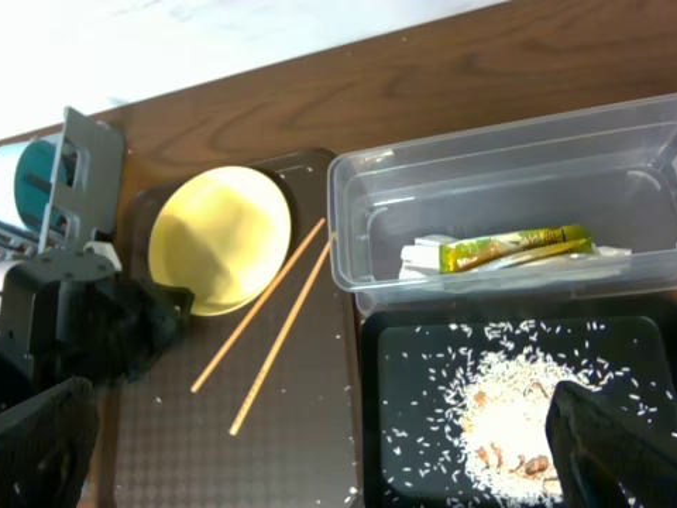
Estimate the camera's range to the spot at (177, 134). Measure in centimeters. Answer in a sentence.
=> The depth is 62.9 centimetres.
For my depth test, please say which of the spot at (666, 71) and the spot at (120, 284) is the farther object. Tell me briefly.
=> The spot at (666, 71), by depth.
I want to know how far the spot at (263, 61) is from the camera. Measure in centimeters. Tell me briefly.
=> Roughly 62.4 centimetres from the viewpoint.
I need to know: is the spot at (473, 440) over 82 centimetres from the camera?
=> No.
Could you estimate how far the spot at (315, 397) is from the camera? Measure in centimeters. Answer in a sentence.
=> The camera is 46.1 centimetres from the spot at (315, 397).
